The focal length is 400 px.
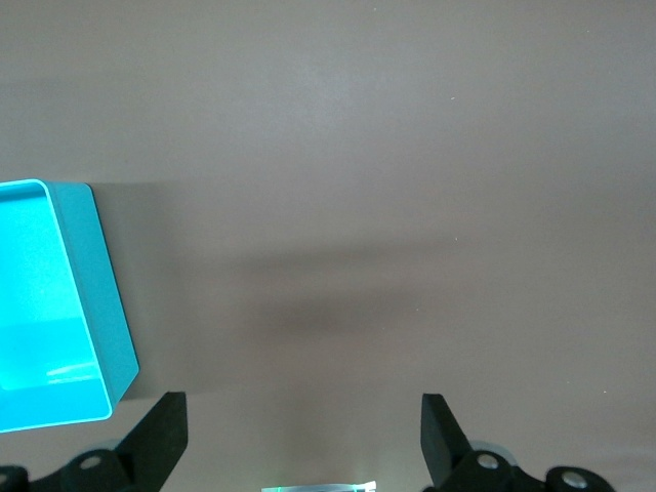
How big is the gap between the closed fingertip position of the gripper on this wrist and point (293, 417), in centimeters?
52.9

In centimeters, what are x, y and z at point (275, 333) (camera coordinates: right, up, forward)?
(-8.6, -12.8, 61.2)

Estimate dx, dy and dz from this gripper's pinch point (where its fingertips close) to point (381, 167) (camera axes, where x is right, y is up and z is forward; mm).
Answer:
(81, 178, 390)

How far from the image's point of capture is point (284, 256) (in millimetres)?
583

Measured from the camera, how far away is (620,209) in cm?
57.0

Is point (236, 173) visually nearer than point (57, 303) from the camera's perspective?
Yes

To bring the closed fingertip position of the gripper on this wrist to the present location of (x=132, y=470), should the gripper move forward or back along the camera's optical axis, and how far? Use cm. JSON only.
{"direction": "back", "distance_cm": 5.3}

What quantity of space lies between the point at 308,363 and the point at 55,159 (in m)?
0.47

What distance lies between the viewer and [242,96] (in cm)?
53.1

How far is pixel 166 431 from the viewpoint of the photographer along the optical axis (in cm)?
13.1

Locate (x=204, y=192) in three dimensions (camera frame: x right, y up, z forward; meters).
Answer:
(-0.179, 0.082, 0.561)

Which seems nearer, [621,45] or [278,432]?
[621,45]

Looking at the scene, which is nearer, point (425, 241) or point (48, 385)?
point (425, 241)

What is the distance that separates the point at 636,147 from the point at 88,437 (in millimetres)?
951

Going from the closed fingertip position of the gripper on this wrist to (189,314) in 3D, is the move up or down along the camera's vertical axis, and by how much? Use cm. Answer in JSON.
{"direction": "down", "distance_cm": 3.5}

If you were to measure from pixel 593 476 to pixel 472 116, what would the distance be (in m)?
0.52

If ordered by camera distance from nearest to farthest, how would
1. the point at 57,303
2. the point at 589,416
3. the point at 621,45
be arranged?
the point at 621,45 → the point at 57,303 → the point at 589,416

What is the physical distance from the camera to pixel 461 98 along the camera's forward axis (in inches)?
21.00

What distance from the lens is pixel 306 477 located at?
2.215 ft

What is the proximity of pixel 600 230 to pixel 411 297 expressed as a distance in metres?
0.29

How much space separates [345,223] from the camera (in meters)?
0.57

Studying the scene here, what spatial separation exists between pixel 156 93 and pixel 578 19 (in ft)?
1.85

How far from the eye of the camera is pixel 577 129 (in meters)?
0.54

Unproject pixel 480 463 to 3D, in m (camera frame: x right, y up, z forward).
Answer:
(0.039, -0.056, 0.103)

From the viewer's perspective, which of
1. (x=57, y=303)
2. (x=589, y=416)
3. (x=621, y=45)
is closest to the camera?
(x=621, y=45)

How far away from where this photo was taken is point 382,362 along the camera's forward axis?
624 millimetres

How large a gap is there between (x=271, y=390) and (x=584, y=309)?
0.51 m
